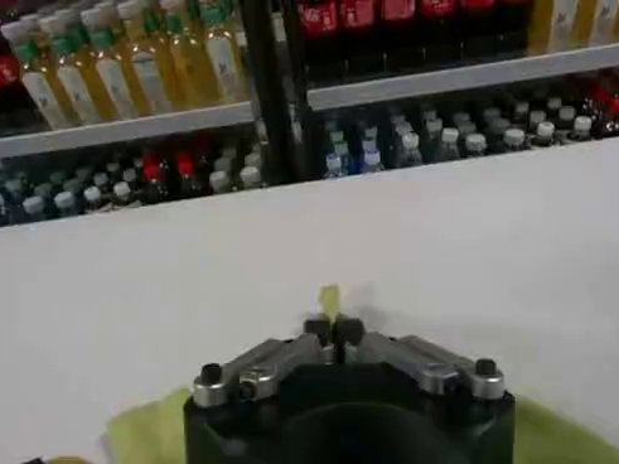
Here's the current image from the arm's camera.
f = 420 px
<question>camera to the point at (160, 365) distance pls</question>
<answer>22.1 cm.</answer>
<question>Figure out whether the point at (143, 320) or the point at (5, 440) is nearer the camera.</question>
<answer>The point at (5, 440).</answer>
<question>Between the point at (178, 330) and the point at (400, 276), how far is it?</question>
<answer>13.3 cm.</answer>
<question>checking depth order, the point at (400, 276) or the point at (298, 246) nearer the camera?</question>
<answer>The point at (400, 276).</answer>
